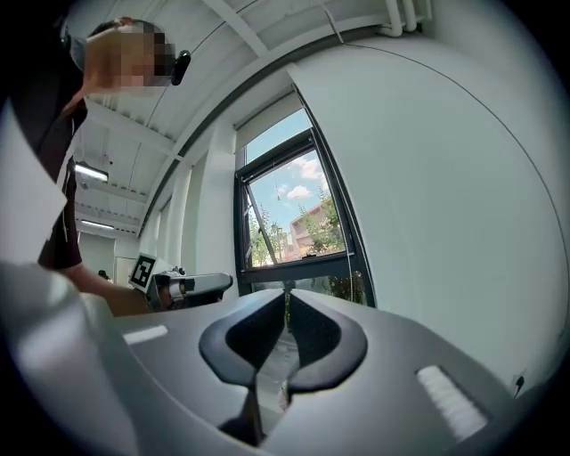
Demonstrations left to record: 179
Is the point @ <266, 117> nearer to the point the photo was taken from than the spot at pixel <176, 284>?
No
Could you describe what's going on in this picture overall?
A wide, rounded view looks past a dark gripper into a bright room with white walls and a white ceiling. A person with a blurred face stands on the left, near a device carrying a black-and-white square marker. A dark-framed window in the middle shows greenery, a building and a partly cloudy sky.
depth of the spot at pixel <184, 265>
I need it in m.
1.08
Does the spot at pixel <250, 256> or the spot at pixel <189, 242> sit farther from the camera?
spot at pixel <189, 242>
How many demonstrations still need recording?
179 demonstrations
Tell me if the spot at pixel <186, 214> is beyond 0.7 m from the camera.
Yes
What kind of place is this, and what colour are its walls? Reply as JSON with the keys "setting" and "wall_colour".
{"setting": "indoor room", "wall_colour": "white"}
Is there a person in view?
Yes, someone is standing on the left side.
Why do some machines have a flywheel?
A flywheel stores rotational energy, which helps keep the machine's speed steady.
